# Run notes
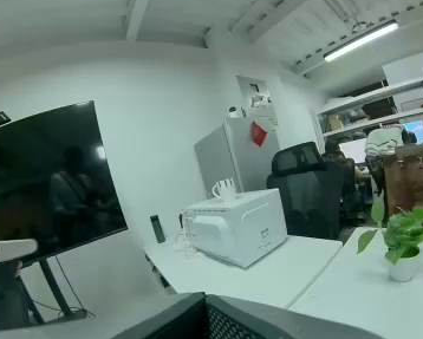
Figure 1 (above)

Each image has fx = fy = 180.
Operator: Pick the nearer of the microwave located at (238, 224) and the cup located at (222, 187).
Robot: the microwave
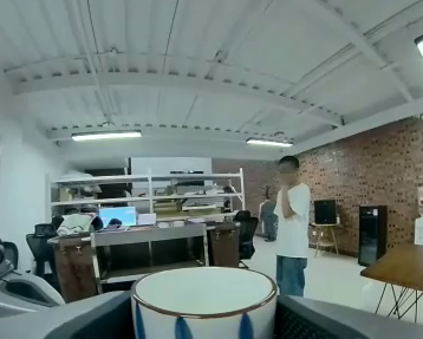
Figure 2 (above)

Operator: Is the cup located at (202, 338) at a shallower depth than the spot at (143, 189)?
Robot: yes
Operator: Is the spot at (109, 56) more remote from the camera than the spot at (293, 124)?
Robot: no
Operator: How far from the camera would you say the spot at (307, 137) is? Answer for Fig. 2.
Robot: 4.24 m
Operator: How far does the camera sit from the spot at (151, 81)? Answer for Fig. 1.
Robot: 1.62 m
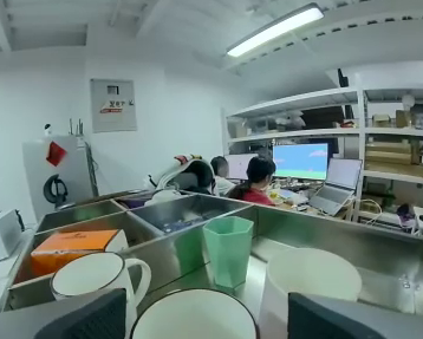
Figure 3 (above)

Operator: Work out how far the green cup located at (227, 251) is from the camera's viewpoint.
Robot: 0.21 m
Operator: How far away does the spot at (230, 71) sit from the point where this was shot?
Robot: 3.11 m
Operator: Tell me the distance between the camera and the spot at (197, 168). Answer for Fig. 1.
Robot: 1.68 m
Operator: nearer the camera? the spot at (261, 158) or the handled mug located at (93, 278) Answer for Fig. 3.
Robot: the handled mug located at (93, 278)
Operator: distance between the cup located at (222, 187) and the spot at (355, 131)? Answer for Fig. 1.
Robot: 3.70 m
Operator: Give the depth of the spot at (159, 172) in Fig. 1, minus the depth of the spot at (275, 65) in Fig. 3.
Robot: -1.22 m
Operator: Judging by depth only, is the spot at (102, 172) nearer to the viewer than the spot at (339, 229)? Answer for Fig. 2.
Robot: no
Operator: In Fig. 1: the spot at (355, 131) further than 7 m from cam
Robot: no
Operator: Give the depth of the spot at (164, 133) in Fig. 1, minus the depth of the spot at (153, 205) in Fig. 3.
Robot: 1.14 m
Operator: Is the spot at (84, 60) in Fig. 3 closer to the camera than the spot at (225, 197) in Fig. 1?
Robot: no
